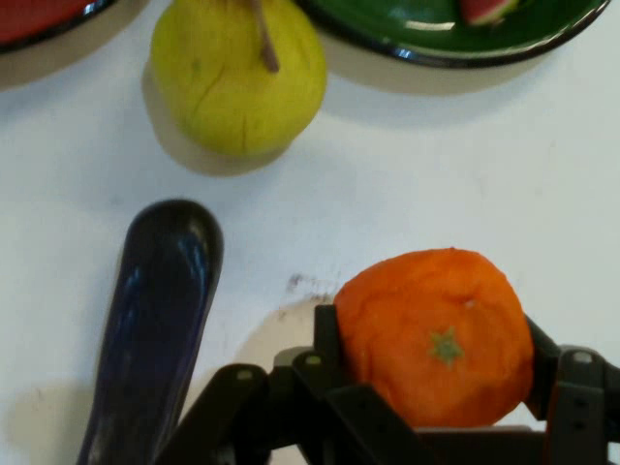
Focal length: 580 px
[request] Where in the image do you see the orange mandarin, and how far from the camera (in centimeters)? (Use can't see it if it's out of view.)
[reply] (436, 334), 15 cm
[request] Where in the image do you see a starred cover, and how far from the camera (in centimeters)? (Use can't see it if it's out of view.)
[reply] can't see it
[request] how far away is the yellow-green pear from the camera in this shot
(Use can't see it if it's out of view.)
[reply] 23 cm.
